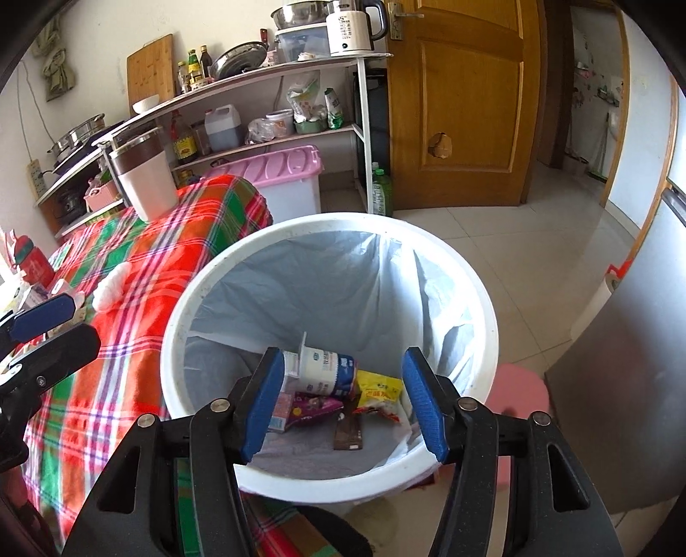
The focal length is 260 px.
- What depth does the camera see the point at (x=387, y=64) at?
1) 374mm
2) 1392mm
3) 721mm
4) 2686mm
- 3
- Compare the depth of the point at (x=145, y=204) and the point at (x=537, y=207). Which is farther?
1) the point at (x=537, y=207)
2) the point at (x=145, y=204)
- 1
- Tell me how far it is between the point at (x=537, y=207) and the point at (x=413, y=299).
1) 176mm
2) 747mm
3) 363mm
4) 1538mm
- 4
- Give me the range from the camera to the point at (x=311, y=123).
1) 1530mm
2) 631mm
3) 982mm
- 3
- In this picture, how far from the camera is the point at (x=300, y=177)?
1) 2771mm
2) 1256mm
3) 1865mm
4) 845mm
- 4
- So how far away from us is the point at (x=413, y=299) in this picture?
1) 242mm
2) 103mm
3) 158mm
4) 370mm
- 1
